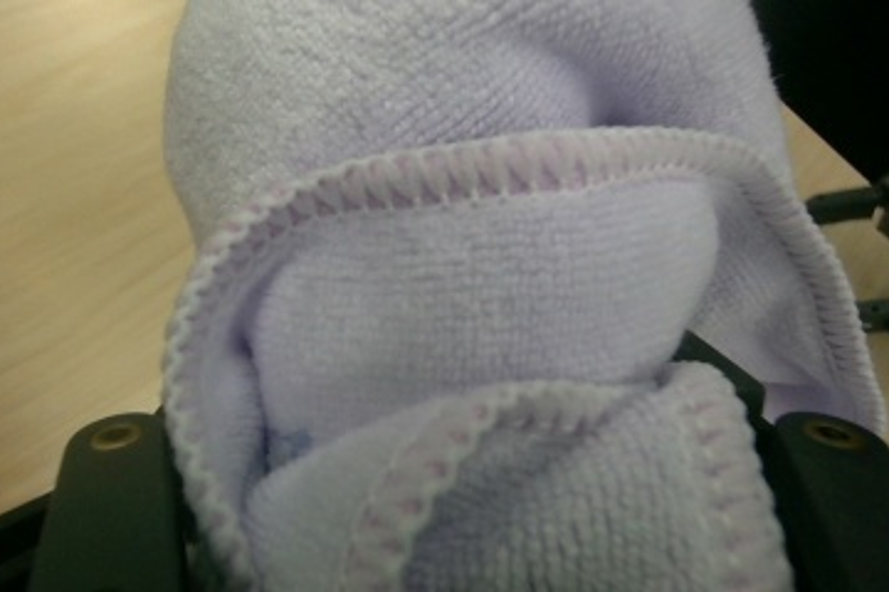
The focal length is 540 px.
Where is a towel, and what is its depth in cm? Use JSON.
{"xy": [482, 307], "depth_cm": 6.6}
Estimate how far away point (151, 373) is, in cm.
25.4
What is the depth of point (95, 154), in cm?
28.8
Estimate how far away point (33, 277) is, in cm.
25.8
